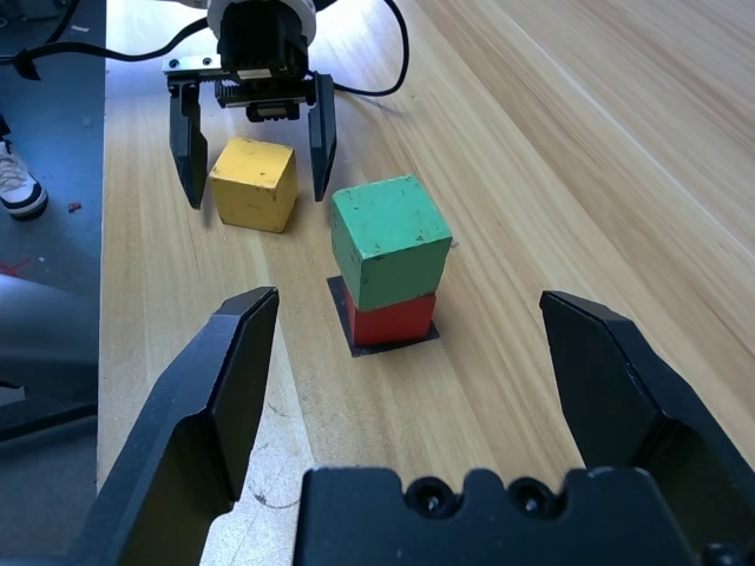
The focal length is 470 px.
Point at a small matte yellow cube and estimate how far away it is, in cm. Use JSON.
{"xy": [253, 177], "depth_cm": 25.5}
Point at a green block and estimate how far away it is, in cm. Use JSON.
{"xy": [389, 230], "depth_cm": 19.2}
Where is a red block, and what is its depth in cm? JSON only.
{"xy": [405, 321], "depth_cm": 22.9}
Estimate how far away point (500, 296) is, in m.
0.265
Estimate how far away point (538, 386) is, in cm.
23.0
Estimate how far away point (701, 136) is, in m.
0.372
